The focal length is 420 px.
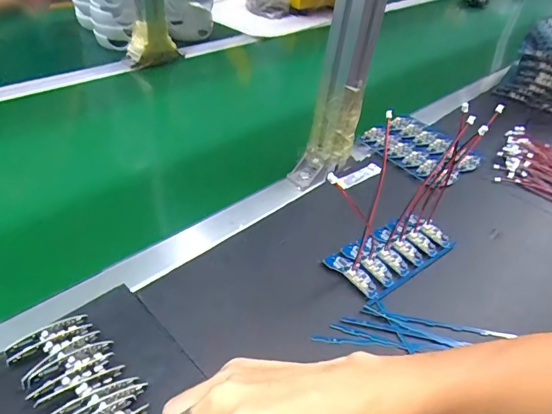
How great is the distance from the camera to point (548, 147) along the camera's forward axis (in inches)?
27.09

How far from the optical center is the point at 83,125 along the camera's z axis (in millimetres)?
983

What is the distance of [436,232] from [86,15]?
804 mm

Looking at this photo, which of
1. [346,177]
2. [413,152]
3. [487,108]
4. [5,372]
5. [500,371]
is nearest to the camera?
[500,371]

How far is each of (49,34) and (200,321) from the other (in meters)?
0.838

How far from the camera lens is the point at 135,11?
75.2 centimetres

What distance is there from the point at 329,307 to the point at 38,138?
0.928 m

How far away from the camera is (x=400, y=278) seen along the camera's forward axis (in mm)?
449

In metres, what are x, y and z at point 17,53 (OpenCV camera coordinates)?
(-0.591, -0.351, 0.959)

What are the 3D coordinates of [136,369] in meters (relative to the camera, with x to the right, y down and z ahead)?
(-0.115, 0.133, 0.345)

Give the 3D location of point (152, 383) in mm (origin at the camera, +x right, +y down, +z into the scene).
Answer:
(-99, 141, 337)

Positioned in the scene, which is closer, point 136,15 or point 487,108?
point 136,15

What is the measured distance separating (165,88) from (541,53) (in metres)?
0.698

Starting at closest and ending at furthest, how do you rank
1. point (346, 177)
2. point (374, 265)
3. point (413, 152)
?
point (374, 265) → point (346, 177) → point (413, 152)

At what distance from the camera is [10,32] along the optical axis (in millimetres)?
932

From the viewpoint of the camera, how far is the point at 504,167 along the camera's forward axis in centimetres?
63.7

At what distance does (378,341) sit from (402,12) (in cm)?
91.9

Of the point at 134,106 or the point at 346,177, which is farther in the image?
the point at 134,106

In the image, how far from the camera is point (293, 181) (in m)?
0.564

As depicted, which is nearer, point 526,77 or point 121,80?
point 526,77

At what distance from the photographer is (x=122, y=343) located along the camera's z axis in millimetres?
360

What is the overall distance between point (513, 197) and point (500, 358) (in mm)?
371

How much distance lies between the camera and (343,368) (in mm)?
262
